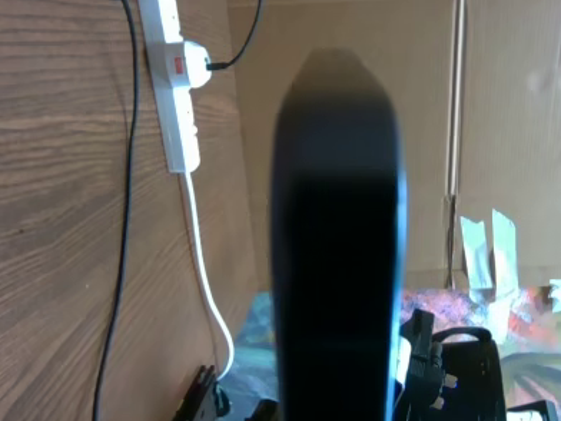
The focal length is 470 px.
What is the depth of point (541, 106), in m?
0.93
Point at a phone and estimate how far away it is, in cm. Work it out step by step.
Pixel: (337, 271)
Opposite edges: (272, 282), (399, 282)
Apparent size = 399 - 272 = 127 px
Actual size ≈ 1.4 cm
Depth = focal length × actual size / apparent size = 470 × 1.4 / 127 = 5.2 cm
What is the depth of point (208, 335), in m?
0.71
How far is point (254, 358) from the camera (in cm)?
115.7
